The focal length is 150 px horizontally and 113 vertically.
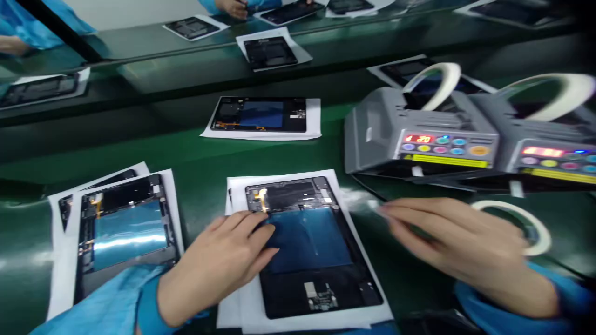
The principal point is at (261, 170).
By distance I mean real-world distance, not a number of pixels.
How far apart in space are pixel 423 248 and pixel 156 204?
382mm

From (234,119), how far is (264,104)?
10.4 centimetres

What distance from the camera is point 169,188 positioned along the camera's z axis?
0.987 ft

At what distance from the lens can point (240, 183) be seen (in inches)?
11.45

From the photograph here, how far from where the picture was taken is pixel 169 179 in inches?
12.25

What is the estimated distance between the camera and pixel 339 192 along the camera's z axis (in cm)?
27.7

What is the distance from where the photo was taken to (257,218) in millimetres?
199

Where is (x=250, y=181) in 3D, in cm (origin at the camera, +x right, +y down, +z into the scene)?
(-2.1, 2.9, 29.1)

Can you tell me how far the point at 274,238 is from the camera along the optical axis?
24.7 centimetres

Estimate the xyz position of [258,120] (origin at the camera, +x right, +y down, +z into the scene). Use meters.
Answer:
(-0.009, -0.167, 0.386)

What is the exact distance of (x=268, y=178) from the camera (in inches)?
11.48

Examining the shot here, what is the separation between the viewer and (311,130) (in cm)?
35.5

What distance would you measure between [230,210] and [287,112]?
1.119 ft

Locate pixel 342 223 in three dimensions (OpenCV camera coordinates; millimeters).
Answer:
(133, 117, 248)

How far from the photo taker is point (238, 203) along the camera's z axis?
27.5 centimetres
